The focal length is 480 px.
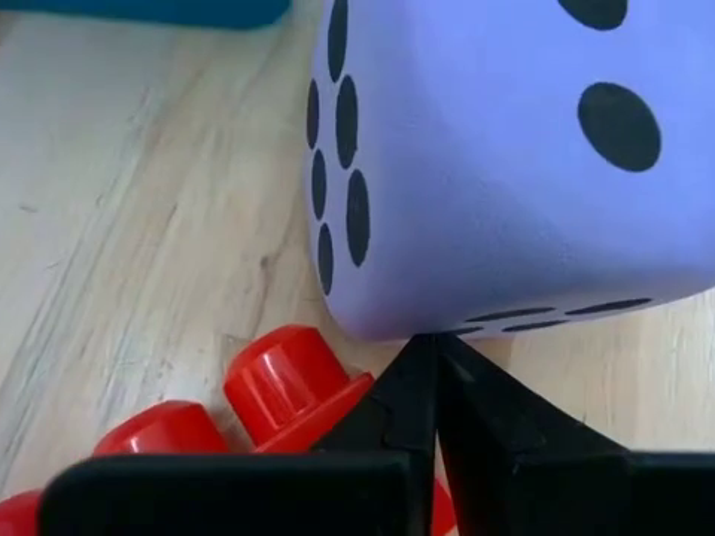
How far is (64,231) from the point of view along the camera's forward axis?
139 millimetres

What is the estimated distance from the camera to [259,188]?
15.2 centimetres

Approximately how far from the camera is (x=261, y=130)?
158 millimetres

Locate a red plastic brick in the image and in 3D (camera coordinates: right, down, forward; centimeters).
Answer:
[280, 390], at (-1.7, 2.8, 11.0)

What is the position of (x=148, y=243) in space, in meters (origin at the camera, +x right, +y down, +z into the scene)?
(-0.059, -0.007, 0.141)

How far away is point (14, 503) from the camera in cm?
10.8

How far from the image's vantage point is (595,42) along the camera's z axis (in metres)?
0.07

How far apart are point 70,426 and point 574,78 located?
0.445ft

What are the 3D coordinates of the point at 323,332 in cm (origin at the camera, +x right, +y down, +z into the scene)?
(-0.9, 1.9, 14.0)

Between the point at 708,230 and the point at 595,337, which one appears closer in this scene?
the point at 708,230

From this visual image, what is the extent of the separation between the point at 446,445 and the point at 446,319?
24 mm

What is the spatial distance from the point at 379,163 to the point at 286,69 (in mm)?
105

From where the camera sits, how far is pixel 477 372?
0.08 m

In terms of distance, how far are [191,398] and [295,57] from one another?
11.6cm

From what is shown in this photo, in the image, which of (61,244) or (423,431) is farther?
(61,244)

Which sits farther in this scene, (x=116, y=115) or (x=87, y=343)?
(x=116, y=115)

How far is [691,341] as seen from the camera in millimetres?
156

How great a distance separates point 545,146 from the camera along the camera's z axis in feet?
0.22
